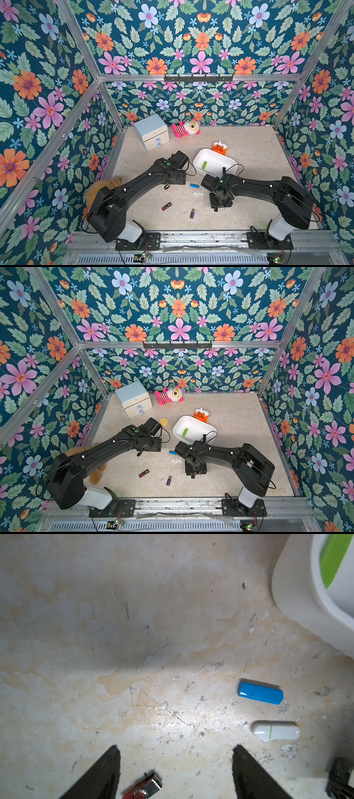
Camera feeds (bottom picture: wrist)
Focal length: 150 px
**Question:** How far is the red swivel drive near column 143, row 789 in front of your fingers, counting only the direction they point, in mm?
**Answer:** I'd say 40 millimeters.

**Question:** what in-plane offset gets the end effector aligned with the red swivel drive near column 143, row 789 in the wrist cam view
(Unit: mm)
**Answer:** I'd say 47 millimeters to the left and 125 millimeters down.

